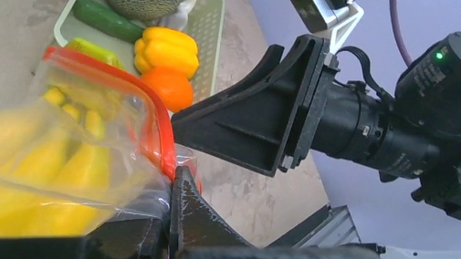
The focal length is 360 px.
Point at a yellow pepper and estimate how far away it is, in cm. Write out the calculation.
Pixel: (162, 46)
Endpoints: (134, 48), (196, 55)
Apparent size = √((196 - 134)² + (55 - 48)²) = 62 px
Real size ≈ 8.7 cm
Distance from the camera = focal length × real size / apparent size = 360 × 8.7 / 62 = 50.5 cm
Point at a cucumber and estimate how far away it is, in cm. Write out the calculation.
Pixel: (89, 12)
Endpoints: (102, 31), (111, 11)
Apparent size = √((111 - 102)² + (31 - 11)²) = 22 px
Real size ≈ 2.9 cm
Distance from the camera = focal length × real size / apparent size = 360 × 2.9 / 22 = 47.5 cm
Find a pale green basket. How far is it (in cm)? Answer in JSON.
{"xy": [204, 19], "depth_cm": 59.4}
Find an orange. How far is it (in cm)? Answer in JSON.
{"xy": [168, 82], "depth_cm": 43.9}
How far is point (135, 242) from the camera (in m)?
0.07
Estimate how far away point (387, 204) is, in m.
0.75
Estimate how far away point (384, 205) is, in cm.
75.0
